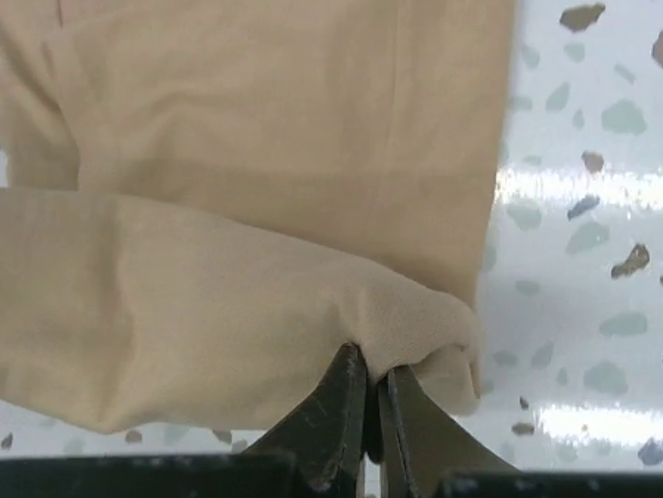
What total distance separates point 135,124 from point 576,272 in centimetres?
23.3

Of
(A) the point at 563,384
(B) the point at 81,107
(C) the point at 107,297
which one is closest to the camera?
(C) the point at 107,297

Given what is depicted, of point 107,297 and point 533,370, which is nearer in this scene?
point 107,297

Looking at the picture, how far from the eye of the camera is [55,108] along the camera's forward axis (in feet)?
1.07

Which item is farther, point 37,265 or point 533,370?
point 533,370

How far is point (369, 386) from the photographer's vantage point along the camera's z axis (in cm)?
11.6

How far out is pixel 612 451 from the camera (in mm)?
256

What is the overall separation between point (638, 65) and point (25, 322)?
0.900 ft

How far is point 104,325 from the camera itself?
212 mm

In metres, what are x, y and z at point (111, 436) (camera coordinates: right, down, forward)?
(-0.119, 0.102, 0.318)

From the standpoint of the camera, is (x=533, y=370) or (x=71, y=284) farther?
(x=533, y=370)

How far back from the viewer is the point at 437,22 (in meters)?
0.28

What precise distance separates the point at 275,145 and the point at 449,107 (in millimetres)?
87

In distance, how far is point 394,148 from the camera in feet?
0.92

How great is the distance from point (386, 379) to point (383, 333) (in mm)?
25

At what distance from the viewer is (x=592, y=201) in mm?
259

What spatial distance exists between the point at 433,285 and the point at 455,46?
4.41 inches

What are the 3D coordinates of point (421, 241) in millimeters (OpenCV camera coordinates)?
(43, -3, 274)

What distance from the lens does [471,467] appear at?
0.07 m

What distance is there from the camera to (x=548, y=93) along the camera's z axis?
0.866 feet

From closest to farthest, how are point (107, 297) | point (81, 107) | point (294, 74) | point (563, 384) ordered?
point (107, 297) < point (563, 384) < point (294, 74) < point (81, 107)

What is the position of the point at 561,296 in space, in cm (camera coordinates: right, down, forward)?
(10.7, 2.2, 26.2)

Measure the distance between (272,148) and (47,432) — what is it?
0.20 meters
